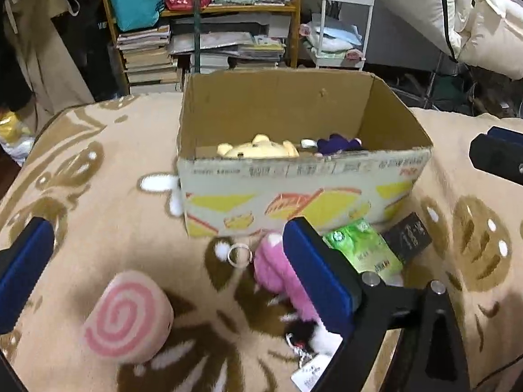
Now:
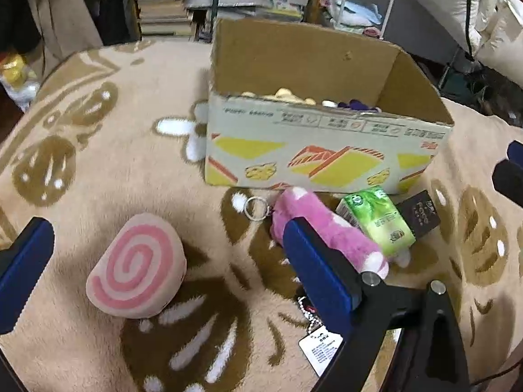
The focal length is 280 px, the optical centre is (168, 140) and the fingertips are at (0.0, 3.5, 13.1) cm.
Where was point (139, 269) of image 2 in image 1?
[127, 320]
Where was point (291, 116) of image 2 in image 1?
[257, 170]
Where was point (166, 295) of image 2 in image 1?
[155, 342]
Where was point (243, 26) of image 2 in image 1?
[213, 81]
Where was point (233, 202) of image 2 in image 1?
[216, 251]
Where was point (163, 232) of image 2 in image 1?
[145, 287]
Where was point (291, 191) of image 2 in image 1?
[268, 238]
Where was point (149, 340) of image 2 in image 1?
[144, 382]
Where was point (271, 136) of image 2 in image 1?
[242, 190]
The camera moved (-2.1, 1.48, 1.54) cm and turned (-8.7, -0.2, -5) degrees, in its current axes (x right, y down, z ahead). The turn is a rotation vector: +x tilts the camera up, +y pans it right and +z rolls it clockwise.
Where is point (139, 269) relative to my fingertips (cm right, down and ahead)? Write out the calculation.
Same point in image 1: (127, 320)
Lens distortion: too large to triangulate
Depth ≈ 17.2 cm
Right of the camera ≈ -2.0 cm
Down from the camera ≈ 8.6 cm
Offset = (right, down, depth) - fingertips = (-2.0, 8.6, 17.2) - (0.0, 3.5, 13.1) = (-2.0, 5.1, 4.1) cm
Would closing now pinch that exact spot? no
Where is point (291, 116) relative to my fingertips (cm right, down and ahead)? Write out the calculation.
Same point in image 1: (257, 170)
Lens distortion: too large to triangulate
Depth ≈ 18.3 cm
Right of the camera ≈ 8.6 cm
Down from the camera ≈ -1.7 cm
Offset = (right, down, depth) - fingertips = (8.6, -1.7, 18.3) - (0.0, 3.5, 13.1) = (8.6, -5.2, 5.2) cm
Would closing now pinch that exact spot? no
